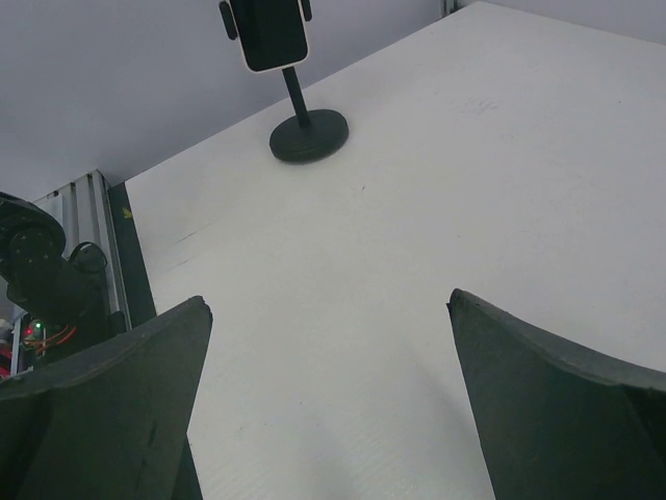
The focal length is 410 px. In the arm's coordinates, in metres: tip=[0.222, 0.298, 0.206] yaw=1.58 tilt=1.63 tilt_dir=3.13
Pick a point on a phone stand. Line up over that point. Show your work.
Phone stand: pixel (308, 135)
Spot straight below the gripper: (399, 458)
Offset right in the picture ≈ -0.076 m
Offset up in the picture ≈ 0.406 m
Picture right, in the arm's axes = (cos(yaw), sin(yaw)) = (cos(1.58), sin(1.58)) = (-0.009, 1.000)
Picture up, in the arm's axes = (-sin(yaw), cos(yaw)) = (-1.000, -0.009)
Move = offset right × picture right + offset up × picture up = -0.076 × (-0.009, 1.000) + 0.406 × (-1.000, -0.009) = (-0.405, -0.080) m
Target = tip + move = (0.222, 0.298) + (-0.405, -0.080) = (-0.183, 0.218) m
Length of the move = √((-0.405)² + (-0.080)²) = 0.413 m
Already lined up (within 0.02 m)? 0.413 ≥ 0.02, so no
